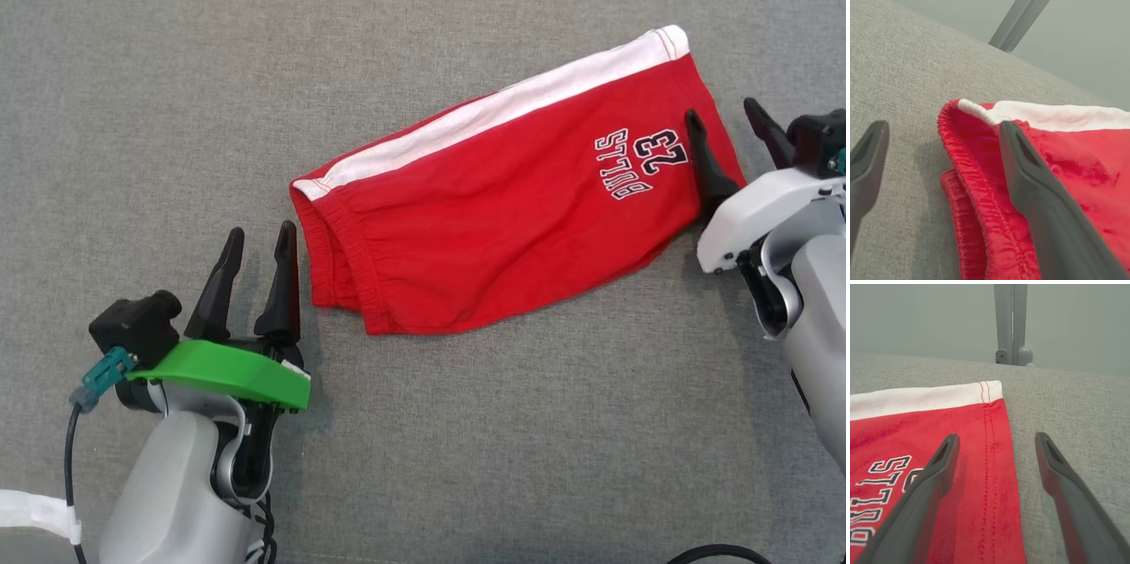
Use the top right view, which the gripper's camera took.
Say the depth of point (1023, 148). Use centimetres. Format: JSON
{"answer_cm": 9.4}
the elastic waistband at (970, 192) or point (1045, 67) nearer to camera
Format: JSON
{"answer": "elastic waistband at (970, 192)"}
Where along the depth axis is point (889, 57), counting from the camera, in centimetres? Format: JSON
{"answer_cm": 20.6}
